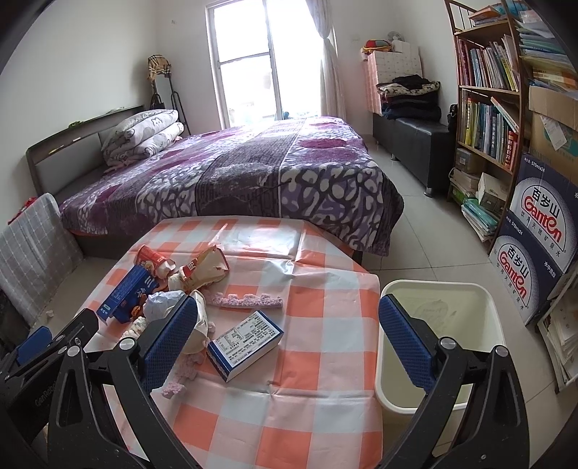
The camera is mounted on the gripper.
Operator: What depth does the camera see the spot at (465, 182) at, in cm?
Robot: 82.0 centimeters
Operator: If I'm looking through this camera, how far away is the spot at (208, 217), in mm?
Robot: 602 millimeters
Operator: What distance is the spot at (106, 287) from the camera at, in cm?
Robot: 38.7 centimeters
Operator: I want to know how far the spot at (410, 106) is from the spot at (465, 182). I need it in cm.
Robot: 92.2 centimeters
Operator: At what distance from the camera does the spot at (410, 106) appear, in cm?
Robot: 134.4 centimeters
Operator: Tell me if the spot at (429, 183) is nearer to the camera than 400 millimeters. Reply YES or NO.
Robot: NO
